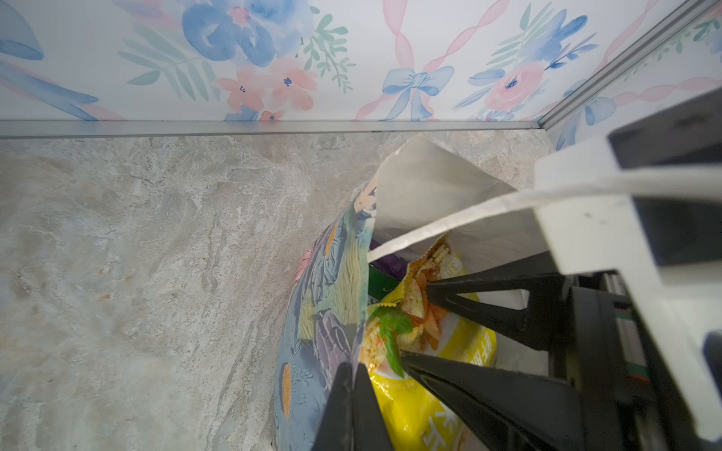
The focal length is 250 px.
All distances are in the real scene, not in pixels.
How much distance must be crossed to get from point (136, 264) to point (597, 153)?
0.398 metres

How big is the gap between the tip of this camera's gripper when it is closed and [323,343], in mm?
29

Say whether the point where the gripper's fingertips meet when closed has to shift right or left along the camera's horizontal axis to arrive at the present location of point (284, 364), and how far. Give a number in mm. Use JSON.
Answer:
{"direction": "left", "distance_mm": 50}

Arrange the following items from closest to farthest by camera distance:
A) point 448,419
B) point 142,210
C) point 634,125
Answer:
point 634,125
point 448,419
point 142,210

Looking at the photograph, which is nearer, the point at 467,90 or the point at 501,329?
the point at 501,329

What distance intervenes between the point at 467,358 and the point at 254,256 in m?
0.275

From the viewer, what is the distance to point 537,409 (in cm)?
9.4

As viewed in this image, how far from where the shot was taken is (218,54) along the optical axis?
0.325 meters

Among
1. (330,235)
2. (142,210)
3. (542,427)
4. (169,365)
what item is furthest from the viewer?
(142,210)

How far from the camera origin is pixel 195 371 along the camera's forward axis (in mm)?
280

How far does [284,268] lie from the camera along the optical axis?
1.140 ft

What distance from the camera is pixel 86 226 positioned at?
29.2 centimetres

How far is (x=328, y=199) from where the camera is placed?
0.408 m

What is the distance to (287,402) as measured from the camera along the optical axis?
0.167 meters

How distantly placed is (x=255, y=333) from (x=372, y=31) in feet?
1.365

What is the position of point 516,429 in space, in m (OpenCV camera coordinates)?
(0.064, 0.074, 0.100)

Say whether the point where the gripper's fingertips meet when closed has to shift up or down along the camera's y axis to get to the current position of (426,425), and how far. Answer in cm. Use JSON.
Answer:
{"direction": "down", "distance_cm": 6.0}

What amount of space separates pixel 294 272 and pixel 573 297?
0.981 feet

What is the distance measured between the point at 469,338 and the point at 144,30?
1.421ft

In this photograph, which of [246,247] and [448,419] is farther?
[246,247]

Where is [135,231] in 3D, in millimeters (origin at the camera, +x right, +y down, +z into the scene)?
(-267, 0, 306)

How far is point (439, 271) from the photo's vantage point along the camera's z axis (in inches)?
7.65

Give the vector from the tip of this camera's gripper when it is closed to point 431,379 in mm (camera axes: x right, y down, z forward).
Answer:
(42, 25, 43)

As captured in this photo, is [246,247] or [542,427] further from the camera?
[246,247]

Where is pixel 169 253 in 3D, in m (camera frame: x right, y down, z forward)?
(-0.228, 0.025, 0.310)

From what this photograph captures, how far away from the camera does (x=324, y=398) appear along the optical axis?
11.4cm

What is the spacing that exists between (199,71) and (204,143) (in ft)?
0.285
